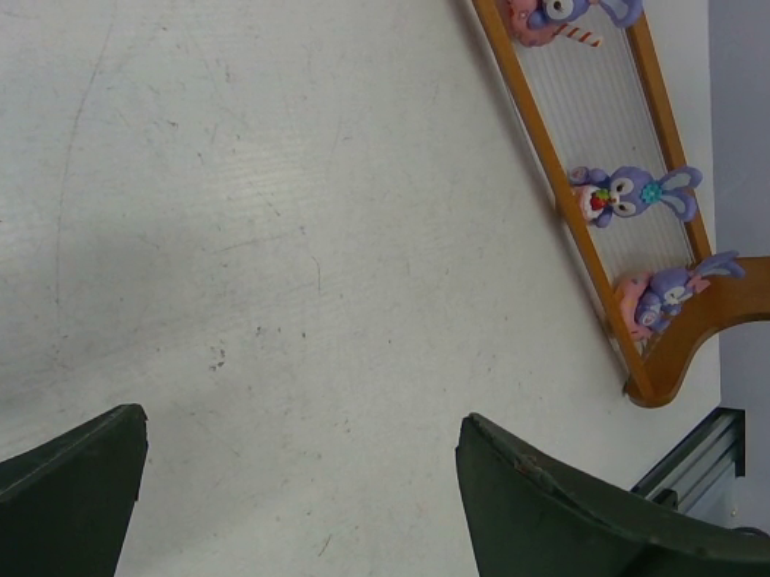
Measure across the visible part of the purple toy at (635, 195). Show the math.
Actual size: about 3.4 cm
Endpoints: (635, 167), (635, 215)
Size in pixels = 215 - 167 = 48 px
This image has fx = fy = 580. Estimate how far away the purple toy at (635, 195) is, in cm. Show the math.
Distance from the camera = focal length * actual size / size in pixels = 580 * 3.4 / 48 = 41.1 cm
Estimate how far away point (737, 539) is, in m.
0.07
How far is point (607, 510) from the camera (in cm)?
8.2
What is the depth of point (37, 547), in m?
0.10
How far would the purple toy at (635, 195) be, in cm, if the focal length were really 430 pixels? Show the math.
Distance from the camera = focal length * actual size / size in pixels = 430 * 3.4 / 48 = 30.5 cm
